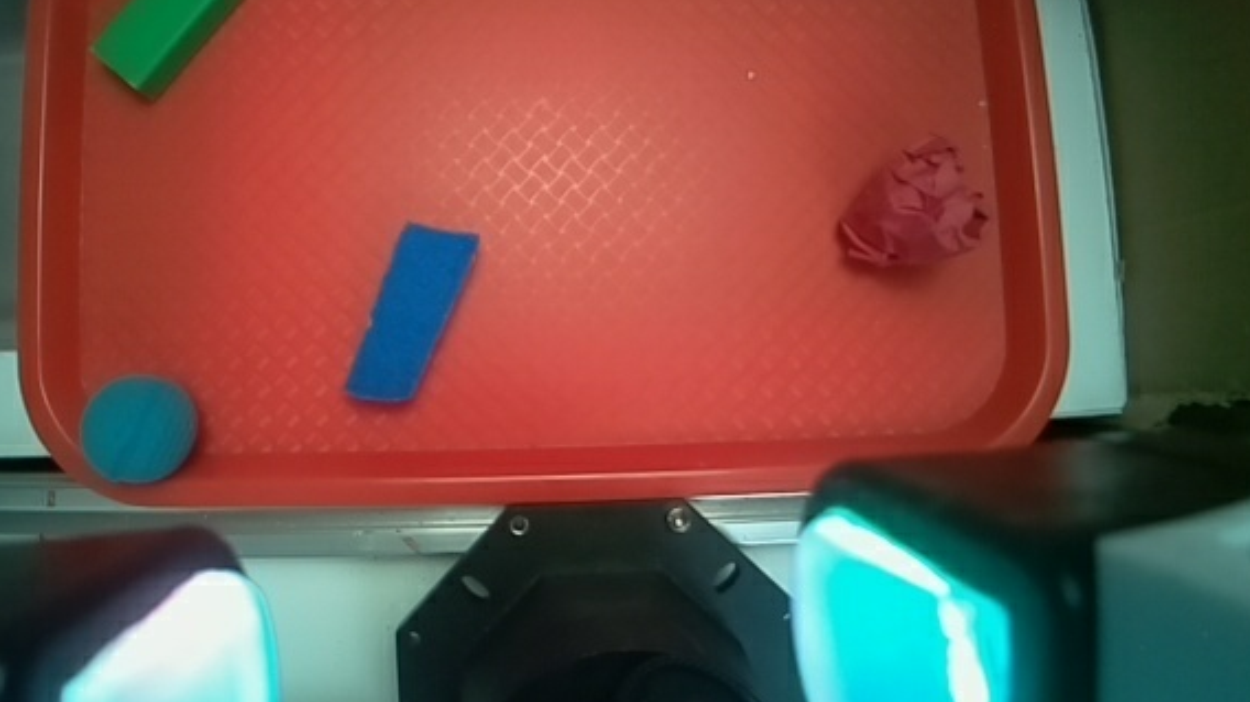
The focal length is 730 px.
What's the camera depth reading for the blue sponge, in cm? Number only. 26.6
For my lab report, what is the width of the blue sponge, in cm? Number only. 2.7
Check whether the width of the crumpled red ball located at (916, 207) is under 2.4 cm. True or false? False
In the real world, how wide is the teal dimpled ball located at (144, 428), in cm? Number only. 4.2
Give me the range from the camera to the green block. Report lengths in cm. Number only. 27.4
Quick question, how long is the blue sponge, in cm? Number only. 6.7
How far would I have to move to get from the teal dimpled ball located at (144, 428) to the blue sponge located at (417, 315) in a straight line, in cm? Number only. 10.6
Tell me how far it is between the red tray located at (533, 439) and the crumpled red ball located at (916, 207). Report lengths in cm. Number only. 16.4
